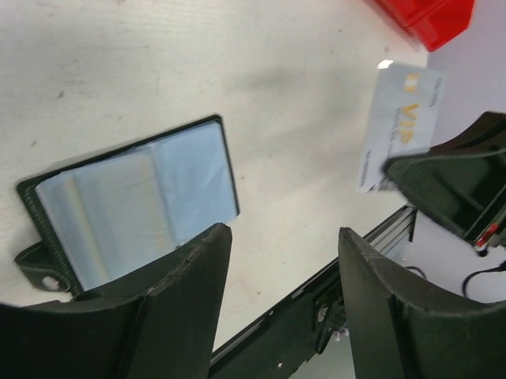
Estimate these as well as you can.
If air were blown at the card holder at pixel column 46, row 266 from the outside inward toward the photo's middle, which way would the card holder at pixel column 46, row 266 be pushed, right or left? right
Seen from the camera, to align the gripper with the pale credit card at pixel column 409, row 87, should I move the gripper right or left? right
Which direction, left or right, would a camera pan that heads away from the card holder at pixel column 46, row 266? right
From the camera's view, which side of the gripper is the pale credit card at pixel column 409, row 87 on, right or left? right
